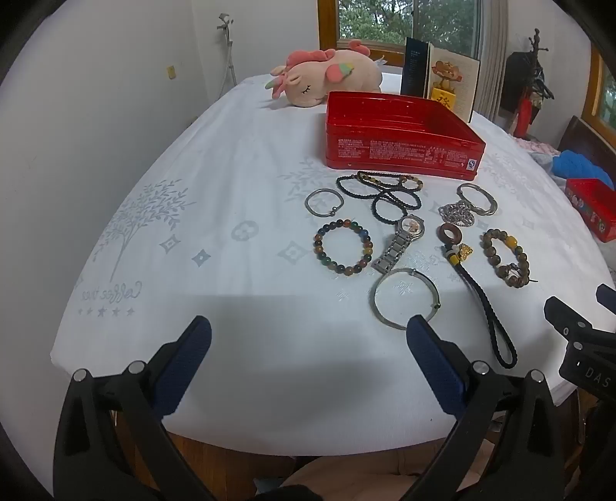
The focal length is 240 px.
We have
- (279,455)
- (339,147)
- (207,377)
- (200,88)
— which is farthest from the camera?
(200,88)

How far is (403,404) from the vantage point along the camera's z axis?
14.0 cm

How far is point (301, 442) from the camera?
0.130 m

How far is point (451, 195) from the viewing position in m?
0.280

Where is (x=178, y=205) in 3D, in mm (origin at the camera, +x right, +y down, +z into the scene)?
(-196, -72, 311)

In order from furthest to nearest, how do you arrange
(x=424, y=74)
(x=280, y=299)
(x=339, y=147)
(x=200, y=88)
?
(x=200, y=88)
(x=424, y=74)
(x=339, y=147)
(x=280, y=299)

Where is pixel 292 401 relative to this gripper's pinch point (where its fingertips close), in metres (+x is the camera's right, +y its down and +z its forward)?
(-0.012, 0.074, 0.020)

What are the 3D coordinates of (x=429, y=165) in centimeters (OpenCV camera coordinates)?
(17.6, -12.9, 29.8)

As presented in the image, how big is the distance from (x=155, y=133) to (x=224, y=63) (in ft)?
2.913

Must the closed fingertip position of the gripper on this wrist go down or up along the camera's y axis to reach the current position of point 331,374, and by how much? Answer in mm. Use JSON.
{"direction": "down", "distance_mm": 56}

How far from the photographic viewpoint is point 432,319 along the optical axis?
0.179m

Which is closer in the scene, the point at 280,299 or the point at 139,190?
the point at 280,299

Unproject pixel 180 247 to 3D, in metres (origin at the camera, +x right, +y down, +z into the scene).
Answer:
(-0.155, -0.007, 0.256)

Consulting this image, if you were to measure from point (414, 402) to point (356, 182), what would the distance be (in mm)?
263

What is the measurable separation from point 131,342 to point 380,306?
0.819 feet

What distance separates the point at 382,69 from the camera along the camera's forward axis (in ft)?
4.823

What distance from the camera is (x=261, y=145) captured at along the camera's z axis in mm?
398

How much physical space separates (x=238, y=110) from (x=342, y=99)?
1.072 feet

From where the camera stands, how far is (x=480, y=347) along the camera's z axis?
154 mm

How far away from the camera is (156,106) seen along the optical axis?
0.978m

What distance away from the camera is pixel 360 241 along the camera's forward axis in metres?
0.239

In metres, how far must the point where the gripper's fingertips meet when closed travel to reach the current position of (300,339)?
0.062

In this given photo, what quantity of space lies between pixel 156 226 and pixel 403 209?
0.332m

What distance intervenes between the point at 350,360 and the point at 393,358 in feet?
0.112

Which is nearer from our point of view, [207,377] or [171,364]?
[171,364]

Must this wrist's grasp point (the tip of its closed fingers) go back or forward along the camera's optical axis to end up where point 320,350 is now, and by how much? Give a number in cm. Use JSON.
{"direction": "forward", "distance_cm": 4.4}

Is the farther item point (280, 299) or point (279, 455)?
point (280, 299)
